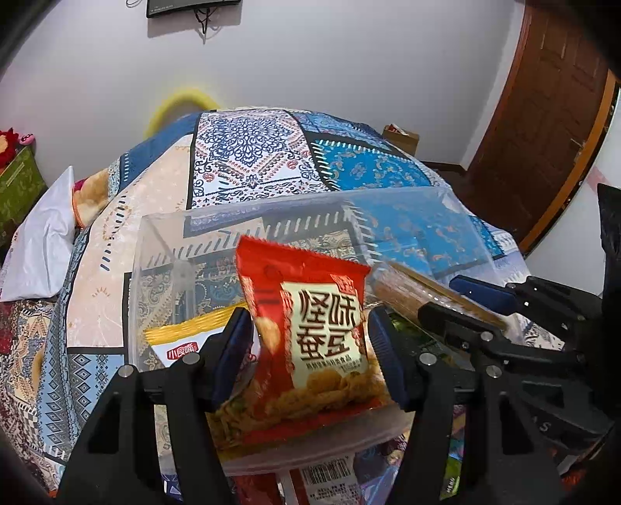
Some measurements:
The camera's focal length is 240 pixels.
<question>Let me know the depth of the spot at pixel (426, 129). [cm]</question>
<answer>roughly 138.3 cm</answer>
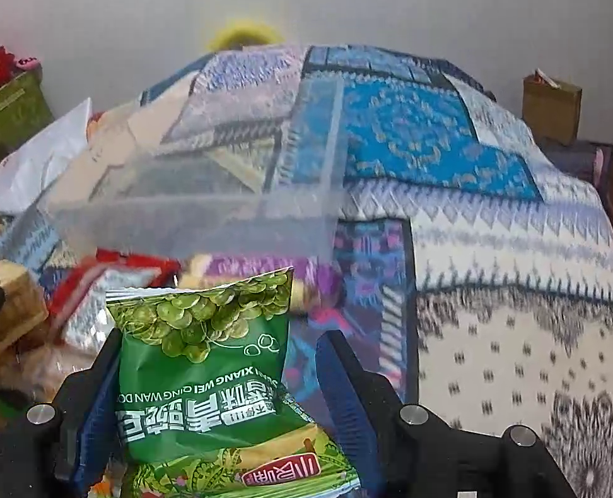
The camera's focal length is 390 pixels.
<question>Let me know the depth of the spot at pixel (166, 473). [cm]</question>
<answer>roughly 7.9 cm</answer>
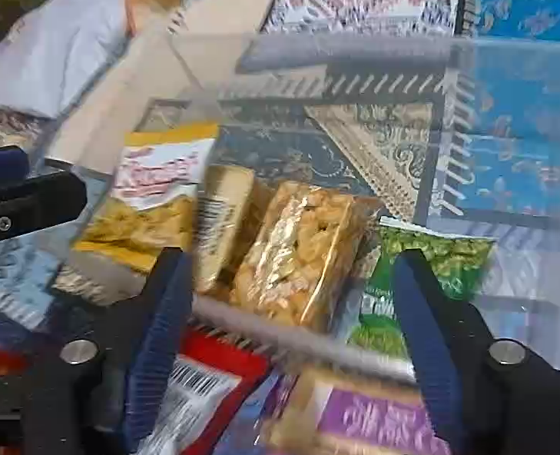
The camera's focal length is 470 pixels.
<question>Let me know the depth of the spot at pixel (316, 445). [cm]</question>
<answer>roughly 18.9 cm</answer>
